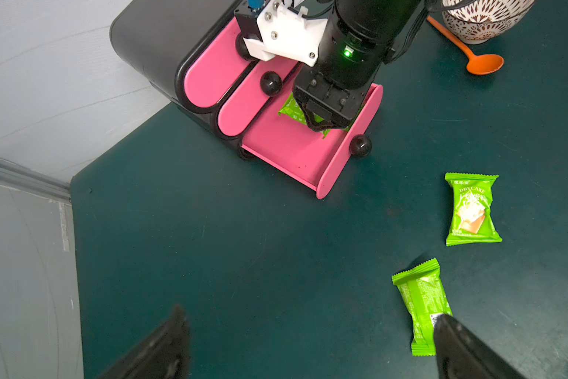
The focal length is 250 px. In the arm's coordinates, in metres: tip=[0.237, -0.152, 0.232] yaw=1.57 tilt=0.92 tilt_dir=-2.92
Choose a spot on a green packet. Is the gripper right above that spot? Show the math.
Green packet: pixel (418, 282)
Spot straight below the gripper: (367, 313)
Gap right in the image ≈ 0.059 m
Gap up in the image ≈ 0.028 m
Image right, in the arm's axes = (cos(yaw), sin(yaw)) = (cos(1.57), sin(1.57)) = (0.001, 1.000)
Image up, in the arm's axes = (-sin(yaw), cos(yaw)) = (-1.000, 0.001)
Move = gap right * image right + gap up * image up = 0.059 * (0.001, 1.000) + 0.028 * (-1.000, 0.001) = (-0.028, 0.059) m
Goal = tip + move = (0.237, -0.152) + (-0.028, 0.059) = (0.209, -0.093) m
Length of the move = sqrt((-0.028)^2 + 0.059^2) = 0.065 m
Lined up (within 0.02 m)? 0.065 >= 0.02, so no
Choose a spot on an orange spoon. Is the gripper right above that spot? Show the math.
Orange spoon: pixel (487, 64)
Spot straight below the gripper: (367, 313)
Gap right in the image ≈ 0.197 m
Gap up in the image ≈ 0.298 m
Image right, in the arm's axes = (cos(yaw), sin(yaw)) = (cos(1.57), sin(1.57)) = (0.001, 1.000)
Image up, in the arm's axes = (-sin(yaw), cos(yaw)) = (-1.000, 0.001)
Move = gap right * image right + gap up * image up = 0.197 * (0.001, 1.000) + 0.298 * (-1.000, 0.001) = (-0.298, 0.197) m
Goal = tip + move = (0.237, -0.152) + (-0.298, 0.197) = (-0.061, 0.045) m
Length of the move = sqrt((-0.298)^2 + 0.197^2) = 0.357 m
Lined up (within 0.02 m)? 0.357 >= 0.02, so no
